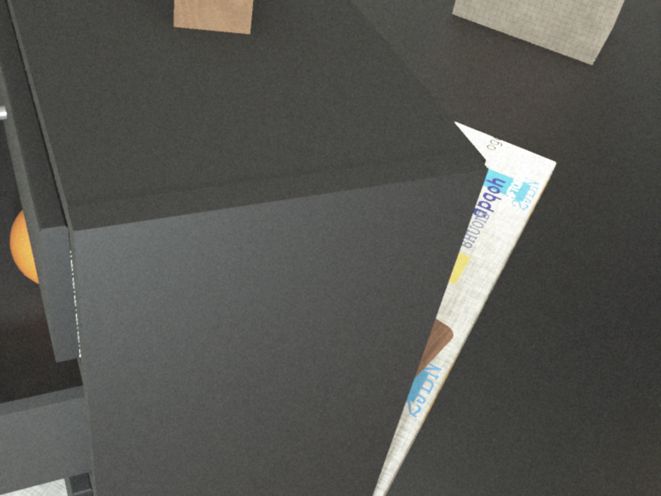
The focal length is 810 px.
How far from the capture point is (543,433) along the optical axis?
1.705m

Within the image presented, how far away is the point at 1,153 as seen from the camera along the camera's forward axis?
70.6 cm

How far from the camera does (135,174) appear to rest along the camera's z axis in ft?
1.204

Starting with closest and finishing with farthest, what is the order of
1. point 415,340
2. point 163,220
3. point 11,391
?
point 163,220, point 415,340, point 11,391

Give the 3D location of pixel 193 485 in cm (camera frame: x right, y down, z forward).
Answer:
(-8.7, 15.0, 51.1)

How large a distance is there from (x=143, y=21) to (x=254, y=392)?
22.5 centimetres

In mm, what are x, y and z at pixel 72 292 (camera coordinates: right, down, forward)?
(-125, 21, 390)

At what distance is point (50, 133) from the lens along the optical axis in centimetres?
38.0

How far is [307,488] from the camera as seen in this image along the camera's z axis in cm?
57.6

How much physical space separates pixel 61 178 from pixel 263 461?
25.0 centimetres

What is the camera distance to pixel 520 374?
1815 millimetres

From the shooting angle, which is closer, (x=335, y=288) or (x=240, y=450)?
(x=335, y=288)

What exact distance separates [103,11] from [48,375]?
243 millimetres

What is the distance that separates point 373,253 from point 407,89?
0.102 metres

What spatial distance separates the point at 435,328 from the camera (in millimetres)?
811

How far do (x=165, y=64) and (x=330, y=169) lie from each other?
0.118 metres

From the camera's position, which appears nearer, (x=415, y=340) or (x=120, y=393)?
(x=120, y=393)

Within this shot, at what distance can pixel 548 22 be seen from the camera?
294.7cm

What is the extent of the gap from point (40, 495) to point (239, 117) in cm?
37.5

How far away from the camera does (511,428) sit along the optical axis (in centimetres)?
170.2

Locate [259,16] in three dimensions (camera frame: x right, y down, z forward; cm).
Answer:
(-4.4, -14.2, 49.5)

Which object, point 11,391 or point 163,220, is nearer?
point 163,220

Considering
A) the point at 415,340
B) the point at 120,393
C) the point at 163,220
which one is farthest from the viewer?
the point at 415,340
